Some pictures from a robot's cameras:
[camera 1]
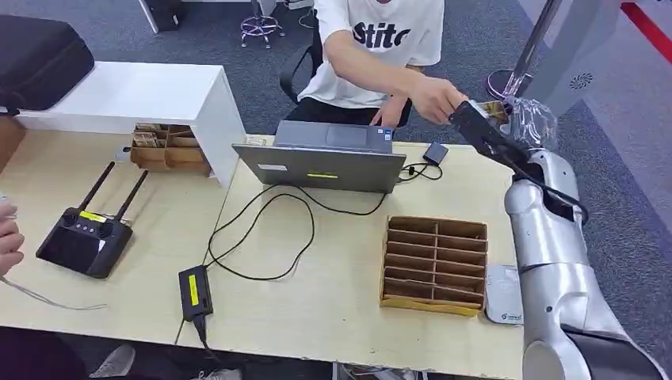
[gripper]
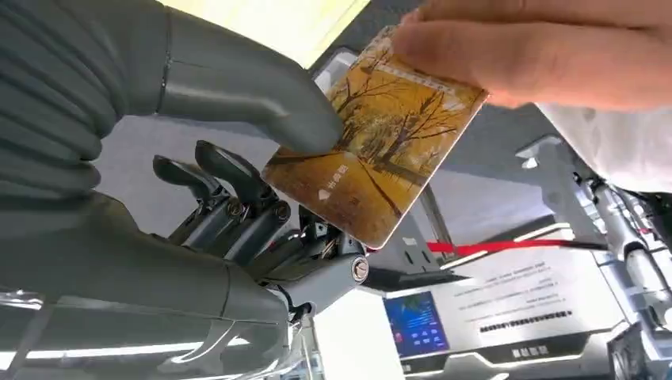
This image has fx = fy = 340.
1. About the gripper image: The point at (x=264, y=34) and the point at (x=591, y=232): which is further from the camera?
point at (x=591, y=232)
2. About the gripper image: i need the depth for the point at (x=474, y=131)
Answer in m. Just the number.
2.55
